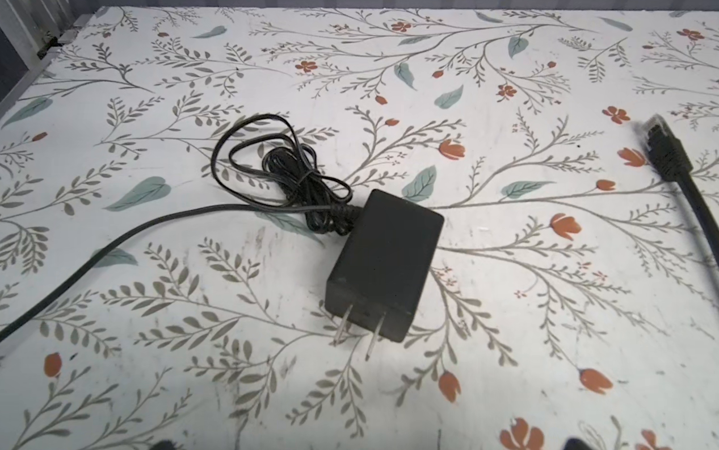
How far is the point at <535, 28> from me, looking through this camera? Write numbers in words.
Answer:
Thirty-two centimetres.
how about the point at <400, 139>, is it farther than 41 centimetres from the camera
Reply YES or NO.
Answer:
NO.
What is the Euclidean distance between the point at <51, 46> and the plug at <660, 138>? Write numbers in words.
Answer:
Forty-eight centimetres.
Work out how far the point at <395, 108> is from the camera's viewpoint. Write numbers in words.
Answer:
Twenty-five centimetres.
camera to the plug at <660, 138> distance pls
Write numbers in words.
Answer:
Twenty-two centimetres.
What's the distance to the point at <442, 210> from the camera position? Write numbers in words.
Answer:
Twenty centimetres.
Please report the distance between the lens and the point at <51, 46>. Write numbers in words.
Answer:
Thirty-six centimetres.
